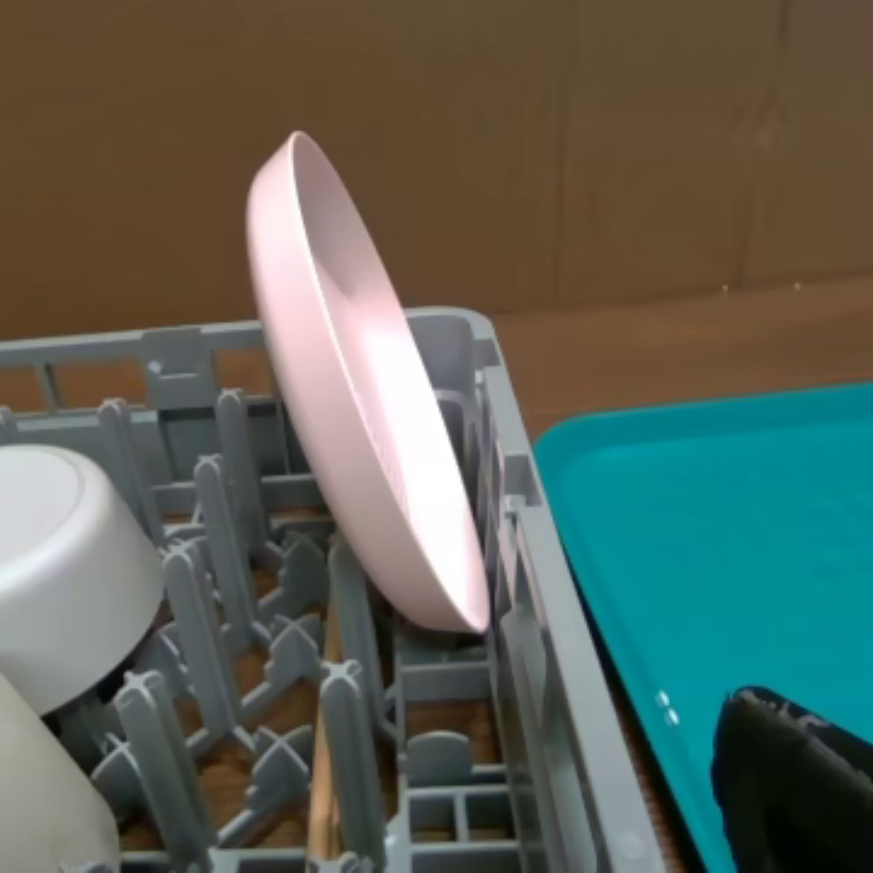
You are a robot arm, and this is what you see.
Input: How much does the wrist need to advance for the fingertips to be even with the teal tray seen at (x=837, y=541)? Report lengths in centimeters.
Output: 22.5 cm
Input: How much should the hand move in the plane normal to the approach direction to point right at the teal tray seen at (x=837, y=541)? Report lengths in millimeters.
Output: 223 mm right, 124 mm down
